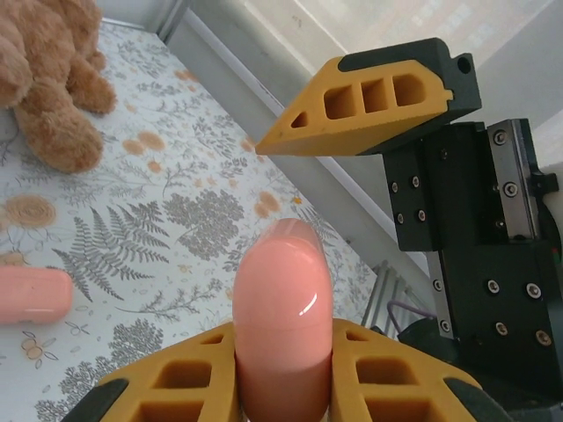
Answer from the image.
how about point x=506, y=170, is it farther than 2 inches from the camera Yes
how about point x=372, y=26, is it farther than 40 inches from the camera No
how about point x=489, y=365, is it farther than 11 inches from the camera No
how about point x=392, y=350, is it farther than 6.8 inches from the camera No
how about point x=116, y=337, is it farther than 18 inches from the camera No
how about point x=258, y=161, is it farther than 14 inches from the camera Yes
